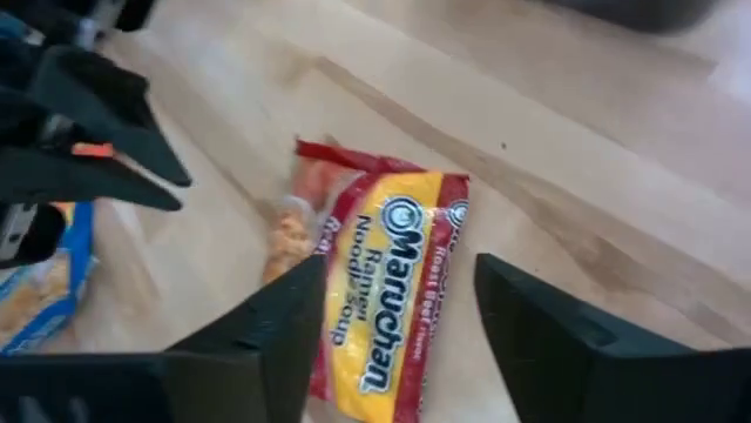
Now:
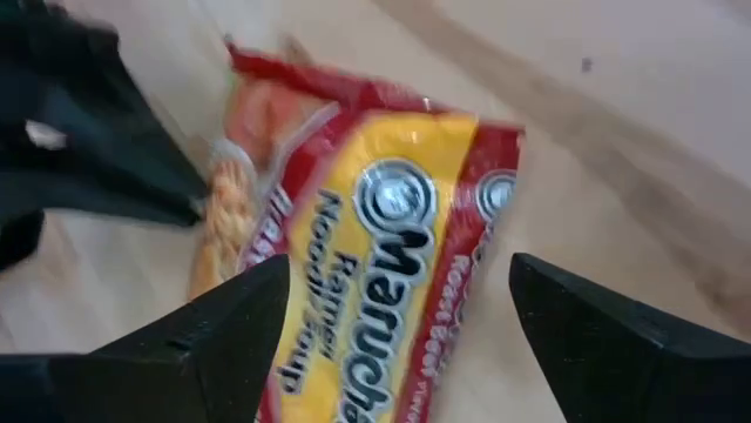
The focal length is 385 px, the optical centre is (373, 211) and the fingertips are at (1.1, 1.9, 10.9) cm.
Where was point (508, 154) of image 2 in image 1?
[462, 191]
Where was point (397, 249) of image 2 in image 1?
[404, 244]
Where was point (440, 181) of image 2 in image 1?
[426, 206]
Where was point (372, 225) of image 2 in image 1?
[390, 231]
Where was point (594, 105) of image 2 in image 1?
[509, 166]
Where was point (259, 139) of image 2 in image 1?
[318, 191]
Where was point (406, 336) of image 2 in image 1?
[411, 297]
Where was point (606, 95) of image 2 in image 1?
[514, 161]
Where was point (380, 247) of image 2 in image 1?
[395, 243]
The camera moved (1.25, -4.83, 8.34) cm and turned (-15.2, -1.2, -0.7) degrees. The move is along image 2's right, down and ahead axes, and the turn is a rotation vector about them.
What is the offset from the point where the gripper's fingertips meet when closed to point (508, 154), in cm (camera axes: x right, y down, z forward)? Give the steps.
In image 1: (462, 191)
Lens distortion: small
Corrected for the turn = (462, 191) rotated by (15.2, 1.2, 0.7) degrees = (476, 85)
Disparity in y = 85 - 154 = -69 px
Pixels from centre = 85 - 211 = -126 px
Depth = (focal length × move down - pixels from centre × move ahead) / disparity = (385 × (-4.83) - (-126) × 8.34) / (-69) = (-1859.55 - (-1050.84)) / (-69) = -808.71 / (-69) = 11.7 cm
Right of the camera = (x - centre x) × depth / focal length = (508 - 373) × 11.7 / 385 = 4.1 cm
Down from the camera = (y - centre y) × depth / focal length = (154 - 211) × 11.7 / 385 = -1.7 cm
Offset = (right, down, depth) - fingertips = (4.1, -1.7, 11.7) - (1.1, 1.9, 10.9) = (3.0, -3.6, 0.8) cm
If I closed now, would that point be between the fingertips? no
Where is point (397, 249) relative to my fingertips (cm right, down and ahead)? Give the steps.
In image 1: (404, 244)
Lens distortion: small
Corrected for the turn = (404, 244) rotated by (15.2, 1.2, 0.7) degrees = (413, 141)
Disparity in y = 141 - 249 = -108 px
Pixels from centre = 141 - 211 = -70 px
Depth = (focal length × move down - pixels from centre × move ahead) / disparity = (385 × (-4.83) - (-70) × 8.34) / (-108) = (-1859.55 - (-583.8)) / (-108) = -1275.75 / (-108) = 11.8 cm
Right of the camera = (x - centre x) × depth / focal length = (397 - 373) × 11.8 / 385 = 0.7 cm
Down from the camera = (y - centre y) × depth / focal length = (249 - 211) × 11.8 / 385 = 1.2 cm
Offset = (right, down, depth) - fingertips = (0.7, 1.2, 11.8) - (1.1, 1.9, 10.9) = (-0.4, -0.7, 0.9) cm
If I closed now, would that point be between the fingertips? maybe
